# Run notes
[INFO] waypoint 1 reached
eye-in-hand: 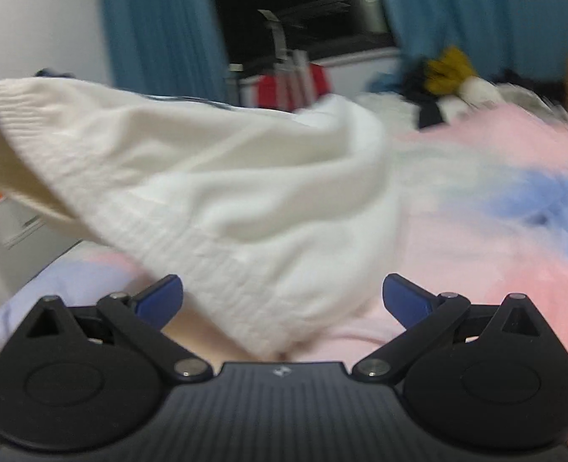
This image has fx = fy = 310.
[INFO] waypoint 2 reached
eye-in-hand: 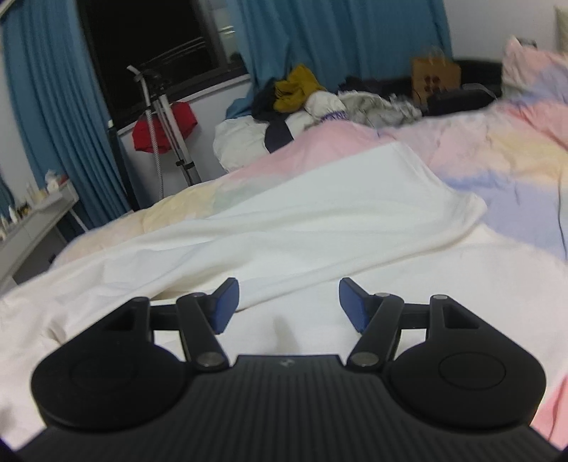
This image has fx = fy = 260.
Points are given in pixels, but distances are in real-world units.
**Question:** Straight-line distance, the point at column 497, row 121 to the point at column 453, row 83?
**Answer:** The point at column 497, row 121 and the point at column 453, row 83 sit about 40.1 inches from each other.

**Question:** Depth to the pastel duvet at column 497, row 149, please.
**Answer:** From the viewpoint of this photo, the pastel duvet at column 497, row 149 is 16.4 inches away.

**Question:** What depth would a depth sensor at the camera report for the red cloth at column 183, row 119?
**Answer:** The red cloth at column 183, row 119 appears at a camera distance of 56.2 inches.

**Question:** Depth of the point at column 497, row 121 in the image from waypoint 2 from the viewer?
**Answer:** The depth of the point at column 497, row 121 in the image from waypoint 2 is 20.6 inches.

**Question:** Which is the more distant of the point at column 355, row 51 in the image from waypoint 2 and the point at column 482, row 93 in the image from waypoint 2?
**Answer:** Between the point at column 355, row 51 in the image from waypoint 2 and the point at column 482, row 93 in the image from waypoint 2, the greater distance from the camera belongs to the point at column 355, row 51 in the image from waypoint 2.

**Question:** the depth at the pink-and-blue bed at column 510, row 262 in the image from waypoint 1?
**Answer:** Measured from the camera, the pink-and-blue bed at column 510, row 262 in the image from waypoint 1 is 9.7 inches away.

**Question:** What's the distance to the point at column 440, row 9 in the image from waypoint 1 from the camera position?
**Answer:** The point at column 440, row 9 in the image from waypoint 1 lies at roughly 46.0 inches from the camera.

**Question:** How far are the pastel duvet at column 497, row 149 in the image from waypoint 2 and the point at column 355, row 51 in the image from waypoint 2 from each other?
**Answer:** The real-world distance between the pastel duvet at column 497, row 149 in the image from waypoint 2 and the point at column 355, row 51 in the image from waypoint 2 is approximately 54.6 inches.

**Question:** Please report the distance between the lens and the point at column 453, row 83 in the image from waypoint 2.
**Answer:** From the lens, the point at column 453, row 83 in the image from waypoint 2 is about 48.7 inches away.

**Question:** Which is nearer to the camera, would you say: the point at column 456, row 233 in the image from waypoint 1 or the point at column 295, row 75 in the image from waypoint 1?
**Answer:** Out of the point at column 456, row 233 in the image from waypoint 1 and the point at column 295, row 75 in the image from waypoint 1, closest to the camera is the point at column 456, row 233 in the image from waypoint 1.

